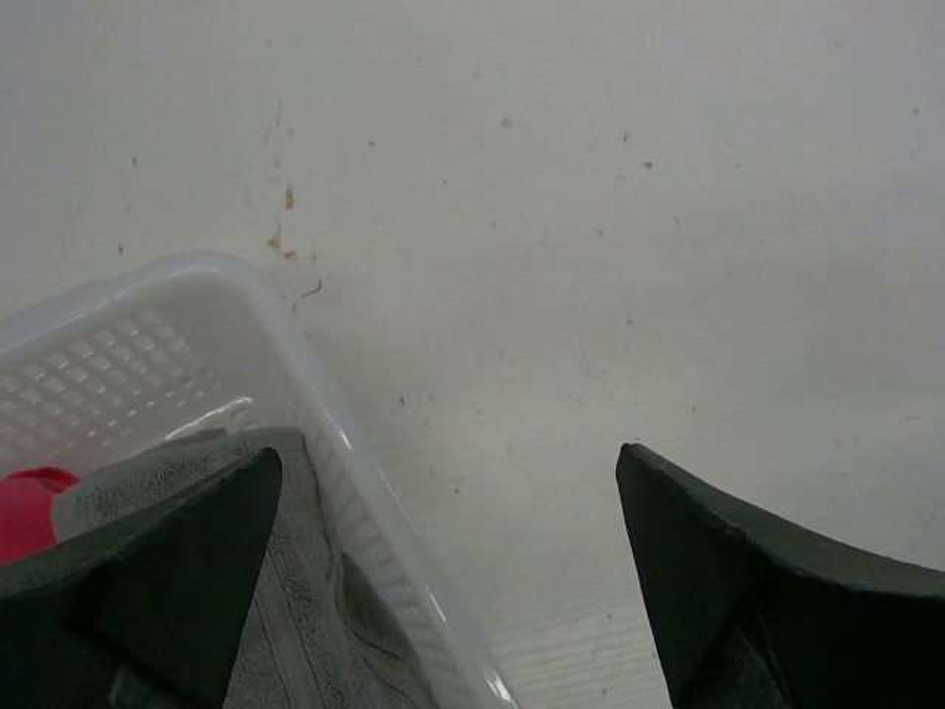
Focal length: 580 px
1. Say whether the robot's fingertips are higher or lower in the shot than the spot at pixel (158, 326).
lower
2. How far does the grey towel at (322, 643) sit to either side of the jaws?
53 mm left
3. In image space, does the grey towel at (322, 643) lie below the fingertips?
yes
